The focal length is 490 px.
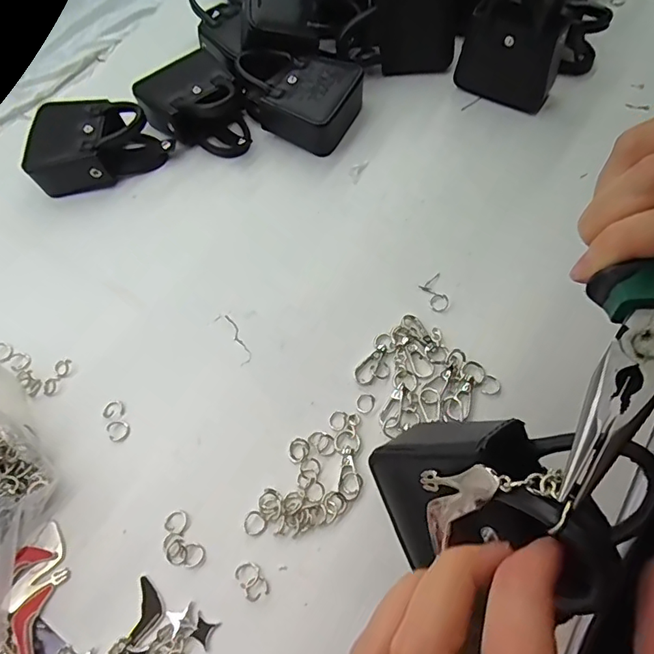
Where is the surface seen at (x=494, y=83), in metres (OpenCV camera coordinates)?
(0.139, -0.202, 0.409)

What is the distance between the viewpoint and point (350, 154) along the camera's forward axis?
402 mm

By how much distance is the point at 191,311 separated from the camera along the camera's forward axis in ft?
1.139

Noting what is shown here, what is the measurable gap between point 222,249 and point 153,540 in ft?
0.668

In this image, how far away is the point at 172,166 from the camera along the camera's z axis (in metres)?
0.412

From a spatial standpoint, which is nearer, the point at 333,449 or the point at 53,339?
the point at 333,449

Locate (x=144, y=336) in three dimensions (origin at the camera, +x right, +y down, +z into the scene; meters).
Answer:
(-0.127, 0.007, 0.343)

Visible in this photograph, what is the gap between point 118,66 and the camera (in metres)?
0.490

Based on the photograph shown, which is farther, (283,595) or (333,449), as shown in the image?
(333,449)

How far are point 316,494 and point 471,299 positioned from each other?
163mm

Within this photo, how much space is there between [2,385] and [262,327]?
0.542ft

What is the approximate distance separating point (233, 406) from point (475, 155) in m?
0.274

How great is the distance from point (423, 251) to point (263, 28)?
0.222 metres

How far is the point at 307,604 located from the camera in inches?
10.18

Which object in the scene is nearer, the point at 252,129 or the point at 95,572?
the point at 95,572

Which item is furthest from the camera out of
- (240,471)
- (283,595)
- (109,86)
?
(109,86)

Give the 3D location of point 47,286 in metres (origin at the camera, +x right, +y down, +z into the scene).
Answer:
(-0.210, -0.031, 0.370)

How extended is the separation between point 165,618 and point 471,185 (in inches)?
13.89

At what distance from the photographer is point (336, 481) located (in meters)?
0.284

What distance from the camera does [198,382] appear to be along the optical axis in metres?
0.322

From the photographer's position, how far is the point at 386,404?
304mm

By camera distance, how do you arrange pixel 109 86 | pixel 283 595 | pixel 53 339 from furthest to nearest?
pixel 109 86, pixel 53 339, pixel 283 595

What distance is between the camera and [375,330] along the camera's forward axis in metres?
0.327
